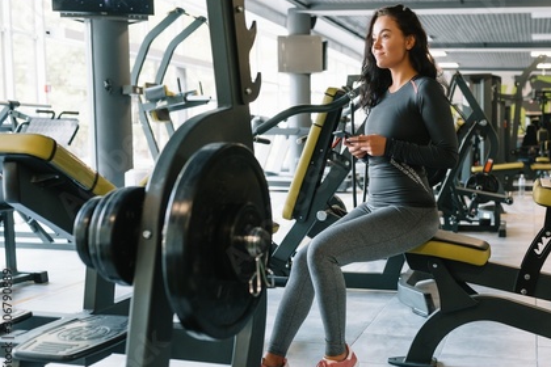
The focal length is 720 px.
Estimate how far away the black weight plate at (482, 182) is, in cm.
634.4
